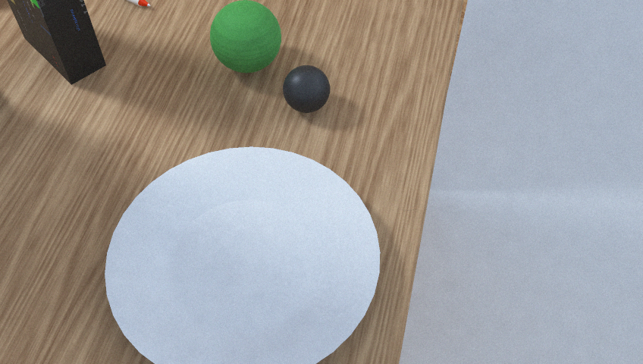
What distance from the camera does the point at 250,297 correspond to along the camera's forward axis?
507 millimetres

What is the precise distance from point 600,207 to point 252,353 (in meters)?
1.02

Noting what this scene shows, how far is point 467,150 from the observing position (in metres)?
1.38

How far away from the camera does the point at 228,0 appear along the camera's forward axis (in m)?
0.72

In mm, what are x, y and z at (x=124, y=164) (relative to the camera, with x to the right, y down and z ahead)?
(-171, -15, 586)

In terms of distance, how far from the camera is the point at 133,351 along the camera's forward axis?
48.6 cm

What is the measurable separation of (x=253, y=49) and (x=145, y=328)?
0.868 ft

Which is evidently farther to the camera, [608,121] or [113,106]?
[608,121]

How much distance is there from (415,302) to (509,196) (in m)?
0.31

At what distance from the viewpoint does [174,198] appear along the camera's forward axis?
21.67 inches

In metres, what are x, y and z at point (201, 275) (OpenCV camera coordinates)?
(-0.092, 0.072, 0.518)

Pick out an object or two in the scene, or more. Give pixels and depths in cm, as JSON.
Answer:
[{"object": "plate", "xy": [243, 261], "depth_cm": 52.6}]

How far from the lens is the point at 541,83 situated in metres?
1.50

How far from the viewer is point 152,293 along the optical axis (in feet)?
1.65

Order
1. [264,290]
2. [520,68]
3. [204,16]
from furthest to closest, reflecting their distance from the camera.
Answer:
[520,68] > [204,16] > [264,290]

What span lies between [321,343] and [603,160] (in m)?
1.07

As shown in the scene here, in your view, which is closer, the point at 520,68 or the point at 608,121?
the point at 608,121

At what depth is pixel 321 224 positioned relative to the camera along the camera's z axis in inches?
21.34
